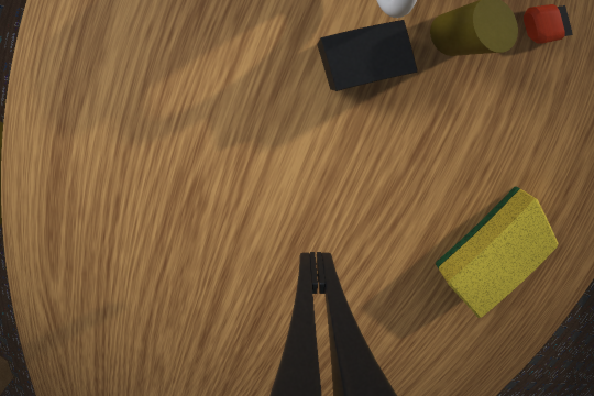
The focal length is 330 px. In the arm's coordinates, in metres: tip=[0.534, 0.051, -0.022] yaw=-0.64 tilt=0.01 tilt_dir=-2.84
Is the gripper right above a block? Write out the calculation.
Block: at (366, 55)
Spot straight below the gripper: (310, 201)
Error right in the image ≈ 0.028 m
Error up in the image ≈ 0.095 m
Image right, in the arm's axes = (cos(yaw), sin(yaw)) = (cos(-0.64), sin(-0.64)) = (0.802, -0.597)
Image up, in the arm's axes = (-sin(yaw), cos(yaw)) = (0.597, 0.802)
Move = error right * image right + error up * image up = 0.028 * (0.802, -0.597) + 0.095 * (0.597, 0.802) = (0.079, 0.059) m
New position = tip + move = (0.534, 0.051) + (0.079, 0.059) = (0.613, 0.110) m
Distance to move = sqrt(0.079^2 + 0.059^2) = 0.099 m
Lined up (within 0.02 m)? 0.099 >= 0.02, so no
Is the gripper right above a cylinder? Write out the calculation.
Cylinder: at (475, 29)
Spot straight below the gripper: (310, 201)
Error right in the image ≈ 0.079 m
Error up in the image ≈ 0.111 m
Image right, in the arm's axes = (cos(yaw), sin(yaw)) = (cos(-0.64), sin(-0.64)) = (0.802, -0.597)
Image up, in the arm's axes = (-sin(yaw), cos(yaw)) = (0.597, 0.802)
Move = error right * image right + error up * image up = 0.079 * (0.802, -0.597) + 0.111 * (0.597, 0.802) = (0.130, 0.042) m
New position = tip + move = (0.534, 0.051) + (0.130, 0.042) = (0.664, 0.093) m
Distance to move = sqrt(0.130^2 + 0.042^2) = 0.137 m
Lined up (within 0.02 m)? 0.137 >= 0.02, so no
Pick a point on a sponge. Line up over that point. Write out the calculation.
Sponge: at (498, 252)
Spot straight below the gripper: (310, 201)
Error right in the image ≈ 0.138 m
Error up in the image ≈ -0.027 m
Image right, in the arm's axes = (cos(yaw), sin(yaw)) = (cos(-0.64), sin(-0.64)) = (0.802, -0.597)
Image up, in the arm's axes = (-sin(yaw), cos(yaw)) = (0.597, 0.802)
Move = error right * image right + error up * image up = 0.138 * (0.802, -0.597) + (-0.027) * (0.597, 0.802) = (0.095, -0.104) m
New position = tip + move = (0.534, 0.051) + (0.095, -0.104) = (0.629, -0.053) m
Distance to move = sqrt(0.095^2 + (-0.104)^2) = 0.141 m
Lined up already (within 0.02 m)? 0.141 >= 0.02, so no
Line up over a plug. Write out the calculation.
Plug: at (547, 23)
Spot straight below the gripper: (310, 201)
Error right in the image ≈ 0.165 m
Error up in the image ≈ 0.137 m
Image right, in the arm's axes = (cos(yaw), sin(yaw)) = (cos(-0.64), sin(-0.64)) = (0.802, -0.597)
Image up, in the arm's axes = (-sin(yaw), cos(yaw)) = (0.597, 0.802)
Move = error right * image right + error up * image up = 0.165 * (0.802, -0.597) + 0.137 * (0.597, 0.802) = (0.214, 0.011) m
New position = tip + move = (0.534, 0.051) + (0.214, 0.011) = (0.748, 0.062) m
Distance to move = sqrt(0.214^2 + 0.011^2) = 0.214 m
Lined up already (within 0.02 m)? 0.214 >= 0.02, so no
